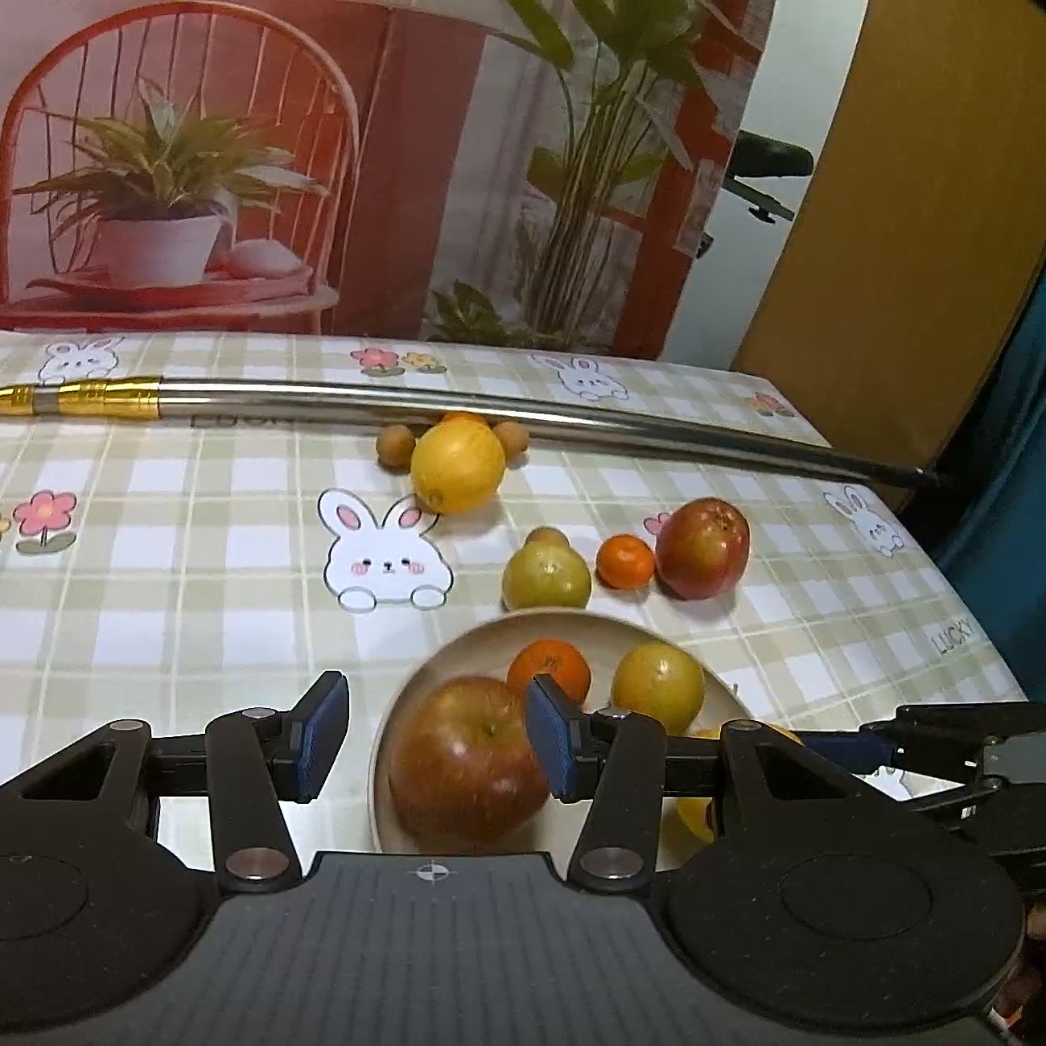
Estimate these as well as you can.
If a person looks straight into the lens, is the yellow fruit at x=455, y=467 on their right side relative to the reddish fruit at x=702, y=546?
Answer: yes
Starting above the reddish fruit at x=702, y=546, does the gripper need to move right in the image to reach the yellow fruit at x=455, y=467?
Answer: no
